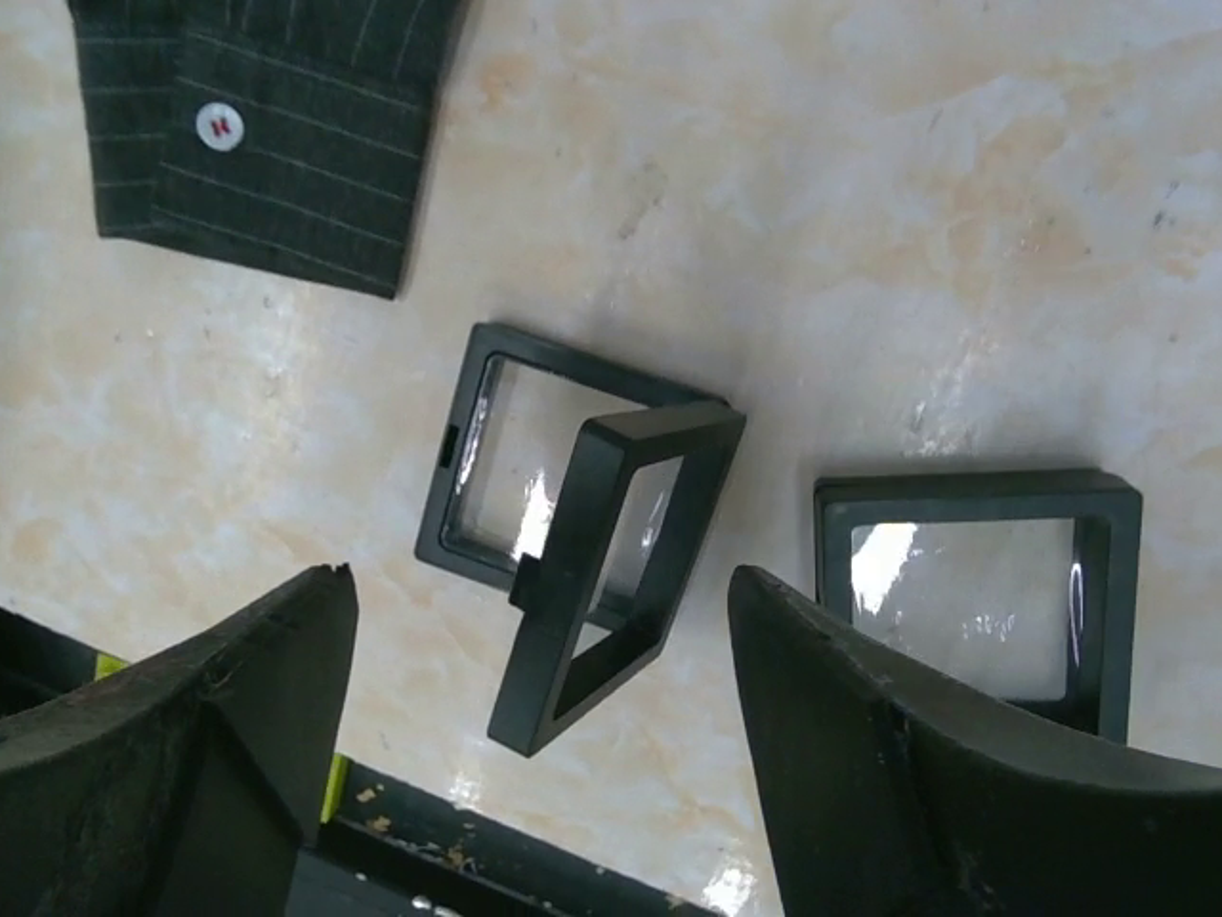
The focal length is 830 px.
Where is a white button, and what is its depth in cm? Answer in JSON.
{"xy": [220, 128], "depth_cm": 21.3}
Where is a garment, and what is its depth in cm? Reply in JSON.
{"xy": [289, 205], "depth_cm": 21.9}
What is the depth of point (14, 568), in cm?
27.9
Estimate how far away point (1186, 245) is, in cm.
18.5
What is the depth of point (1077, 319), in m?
0.193
